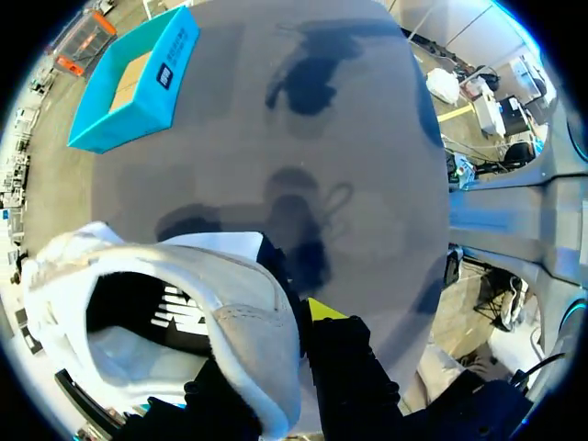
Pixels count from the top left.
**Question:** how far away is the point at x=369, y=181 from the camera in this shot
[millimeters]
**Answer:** Approx. 348 millimeters

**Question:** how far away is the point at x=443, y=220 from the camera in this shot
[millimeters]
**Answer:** Approx. 357 millimeters

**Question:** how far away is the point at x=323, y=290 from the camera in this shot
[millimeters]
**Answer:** Approx. 360 millimeters

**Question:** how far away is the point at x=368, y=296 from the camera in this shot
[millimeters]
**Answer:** Approx. 363 millimeters

